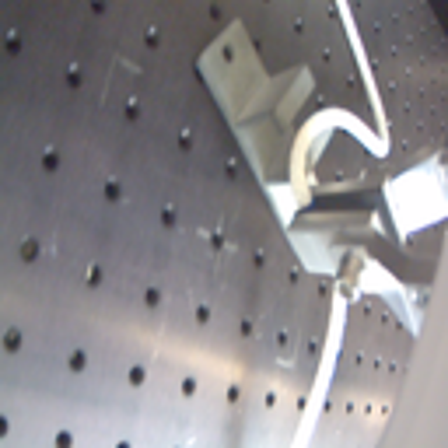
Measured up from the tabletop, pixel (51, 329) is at 0.0 inches.
